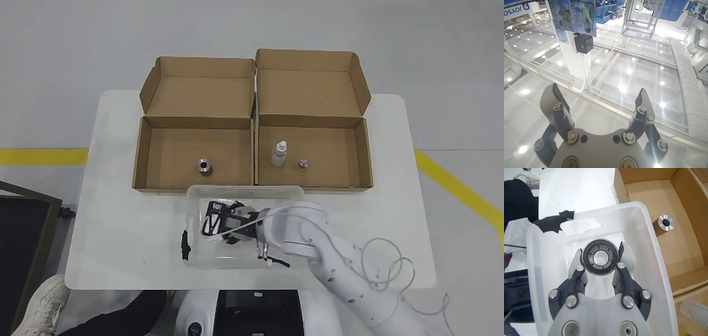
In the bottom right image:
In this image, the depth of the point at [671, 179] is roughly 226 millimeters.
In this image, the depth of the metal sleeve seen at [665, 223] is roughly 163 millimeters.
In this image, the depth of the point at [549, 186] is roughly 253 millimeters.
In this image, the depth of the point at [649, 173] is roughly 212 millimeters.
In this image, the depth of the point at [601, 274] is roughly 102 millimeters.
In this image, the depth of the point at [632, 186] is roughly 234 millimeters.
